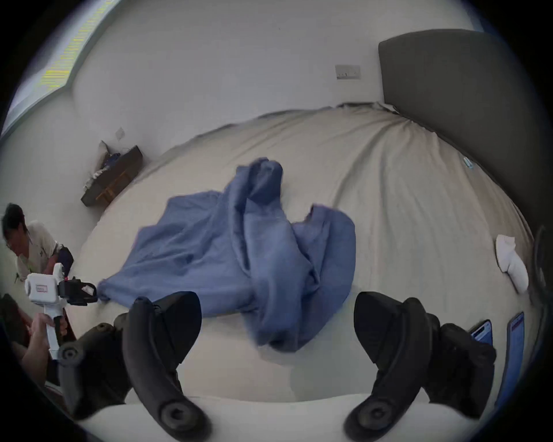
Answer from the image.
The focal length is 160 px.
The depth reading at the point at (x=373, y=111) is 0.714 metres.
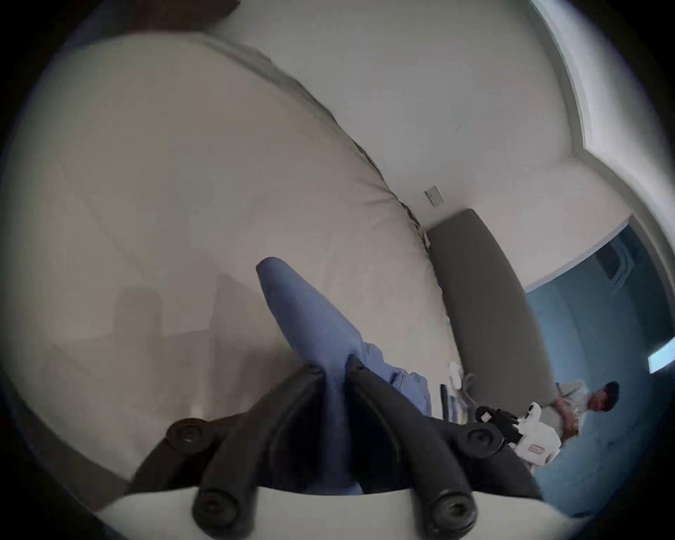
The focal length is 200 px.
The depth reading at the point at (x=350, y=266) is 0.416 metres.
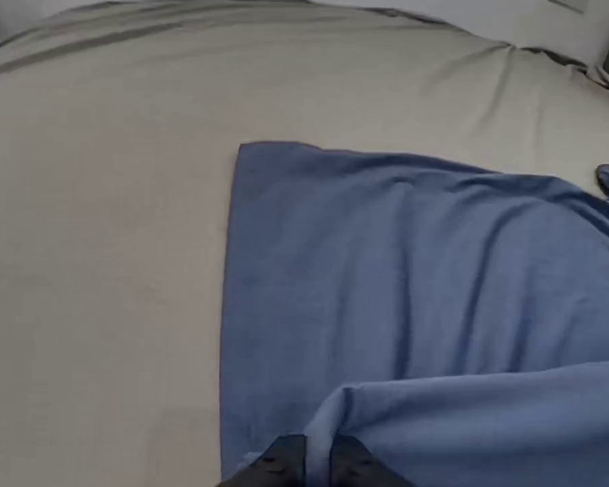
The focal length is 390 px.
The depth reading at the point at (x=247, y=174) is 0.350 metres.
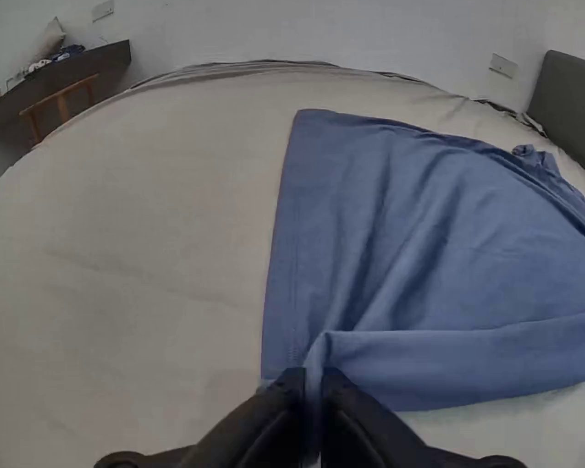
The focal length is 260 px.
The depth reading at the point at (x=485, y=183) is 0.295 metres.
